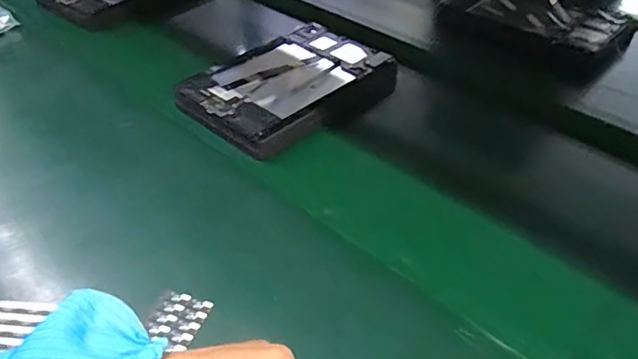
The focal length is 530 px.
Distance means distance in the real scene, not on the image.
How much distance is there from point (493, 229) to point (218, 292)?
0.822ft

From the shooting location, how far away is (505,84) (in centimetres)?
75.6

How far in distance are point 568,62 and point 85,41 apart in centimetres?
69.2

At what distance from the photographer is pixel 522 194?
0.844m

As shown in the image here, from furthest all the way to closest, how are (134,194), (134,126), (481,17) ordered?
(481,17) > (134,126) > (134,194)

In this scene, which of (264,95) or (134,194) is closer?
(134,194)

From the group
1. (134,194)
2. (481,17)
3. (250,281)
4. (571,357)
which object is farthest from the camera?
(481,17)

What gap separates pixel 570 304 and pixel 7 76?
0.691 metres

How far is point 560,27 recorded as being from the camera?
728mm

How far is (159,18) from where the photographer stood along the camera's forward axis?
0.860 m

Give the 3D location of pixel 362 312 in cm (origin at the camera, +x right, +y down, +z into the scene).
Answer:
(3.5, 10.5, 41.6)

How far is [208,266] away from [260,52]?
0.338m

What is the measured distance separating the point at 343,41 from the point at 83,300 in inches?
20.23

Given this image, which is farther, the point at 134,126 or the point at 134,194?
the point at 134,126

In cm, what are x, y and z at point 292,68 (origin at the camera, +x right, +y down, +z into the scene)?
(-3.3, -13.9, 65.9)

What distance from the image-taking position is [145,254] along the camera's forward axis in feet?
1.485

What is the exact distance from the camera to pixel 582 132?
72.8 cm

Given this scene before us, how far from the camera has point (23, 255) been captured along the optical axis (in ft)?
1.480

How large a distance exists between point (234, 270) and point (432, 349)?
0.561ft

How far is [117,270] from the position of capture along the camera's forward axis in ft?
1.436

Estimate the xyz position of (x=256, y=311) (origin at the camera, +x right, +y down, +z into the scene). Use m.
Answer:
(-0.049, 0.104, 0.411)

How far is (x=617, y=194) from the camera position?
0.784 metres

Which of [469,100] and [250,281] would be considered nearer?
[250,281]
